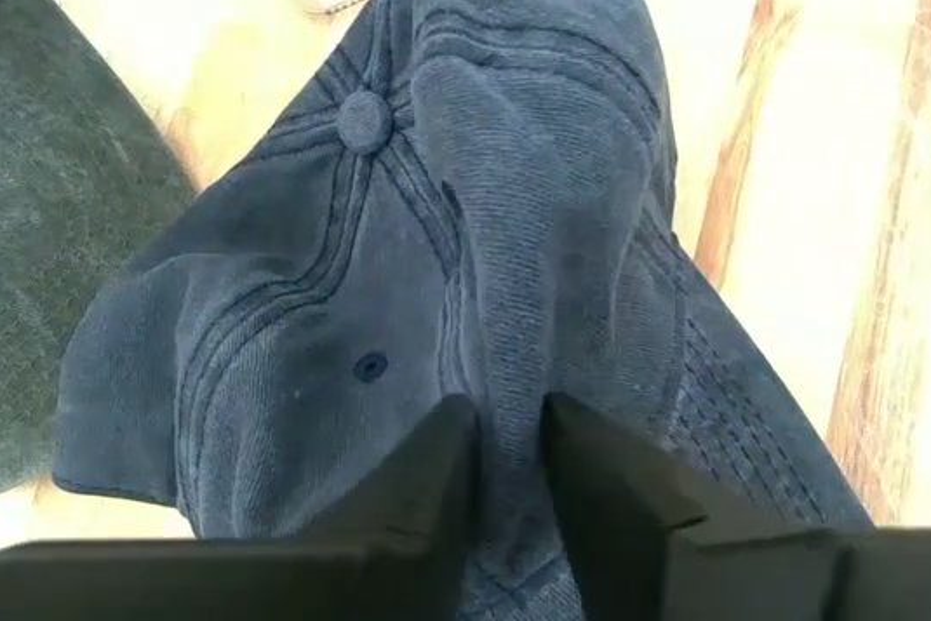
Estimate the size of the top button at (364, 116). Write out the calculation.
True size ≈ 1.7 cm
Opposite edges: (364, 91), (364, 153)
Size in the image = 153 - 91 = 62 px
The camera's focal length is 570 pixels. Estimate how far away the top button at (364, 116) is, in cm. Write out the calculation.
Depth = focal length * true size / size in the image = 570 * 1.7 / 62 = 15.6 cm
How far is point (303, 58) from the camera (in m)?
0.20
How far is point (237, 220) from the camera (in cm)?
15.9
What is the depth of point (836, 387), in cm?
16.3
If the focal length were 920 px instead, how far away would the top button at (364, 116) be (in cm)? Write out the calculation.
Depth = focal length * true size / size in the image = 920 * 1.7 / 62 = 25.2 cm
